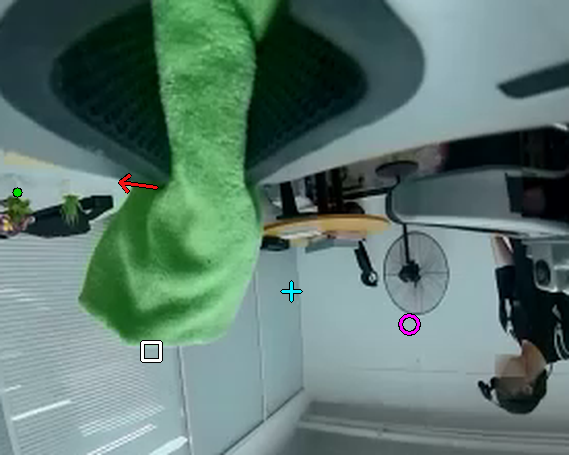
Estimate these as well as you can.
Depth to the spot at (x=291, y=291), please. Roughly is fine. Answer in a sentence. Seen from the camera, the spot at (x=291, y=291) lies at a depth of 12 ft.
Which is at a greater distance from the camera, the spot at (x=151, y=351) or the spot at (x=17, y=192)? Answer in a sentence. Of the spot at (x=151, y=351) and the spot at (x=17, y=192), the one sitting further away is the spot at (x=151, y=351).
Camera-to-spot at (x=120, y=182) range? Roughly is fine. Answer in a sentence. In camera coordinates, the spot at (x=120, y=182) has a depth of 3 ft.
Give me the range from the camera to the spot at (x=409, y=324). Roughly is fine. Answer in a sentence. Seen from the camera, the spot at (x=409, y=324) lies at a depth of 11 ft.
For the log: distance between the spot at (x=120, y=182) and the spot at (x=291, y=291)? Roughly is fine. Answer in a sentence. The spot at (x=120, y=182) and the spot at (x=291, y=291) sit about 10 ft from each other.
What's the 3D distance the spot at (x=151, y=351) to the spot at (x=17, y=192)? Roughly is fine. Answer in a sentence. Taking depth into account, the spot at (x=151, y=351) and the spot at (x=17, y=192) are 4 ft apart.
